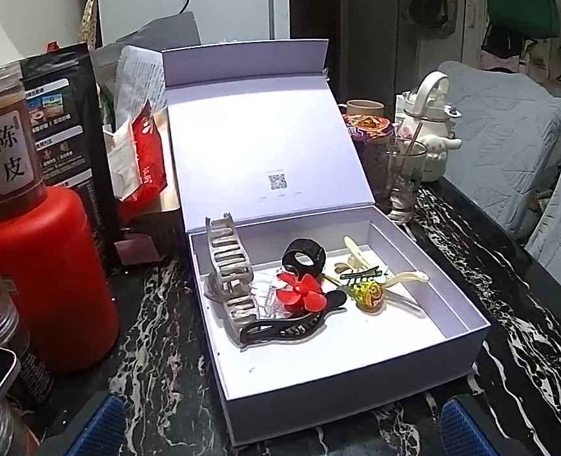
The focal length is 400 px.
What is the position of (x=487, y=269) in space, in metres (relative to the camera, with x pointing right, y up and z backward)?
(0.263, -0.045, -0.453)

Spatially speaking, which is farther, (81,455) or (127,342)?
(127,342)

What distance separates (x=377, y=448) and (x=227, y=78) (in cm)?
47.7

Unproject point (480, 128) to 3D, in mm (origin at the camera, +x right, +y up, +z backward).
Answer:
(477, 251, -850)

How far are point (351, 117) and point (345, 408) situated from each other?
49.8cm

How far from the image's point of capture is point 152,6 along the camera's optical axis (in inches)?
34.90

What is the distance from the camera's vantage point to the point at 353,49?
11.544 ft

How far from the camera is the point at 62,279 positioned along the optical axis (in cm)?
28.3

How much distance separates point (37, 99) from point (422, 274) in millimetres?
427

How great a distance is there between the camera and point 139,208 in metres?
0.43

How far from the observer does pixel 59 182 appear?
1.185 feet

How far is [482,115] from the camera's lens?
0.85 metres

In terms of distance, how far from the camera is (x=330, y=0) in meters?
3.41

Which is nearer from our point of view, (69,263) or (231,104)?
(69,263)

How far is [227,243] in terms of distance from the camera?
39.0cm

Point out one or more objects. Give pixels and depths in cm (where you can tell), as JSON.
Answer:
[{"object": "red bottle", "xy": [48, 277], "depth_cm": 27.3}, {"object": "red flower clip", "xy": [299, 294], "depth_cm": 36.4}, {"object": "yellow-green clip", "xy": [368, 290], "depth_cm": 38.1}, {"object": "pale lilac gift box", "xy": [348, 396], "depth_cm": 27.0}, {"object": "black ring-shaped clip", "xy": [306, 258]}]

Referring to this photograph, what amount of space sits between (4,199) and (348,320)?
0.33 metres

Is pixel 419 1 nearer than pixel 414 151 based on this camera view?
No
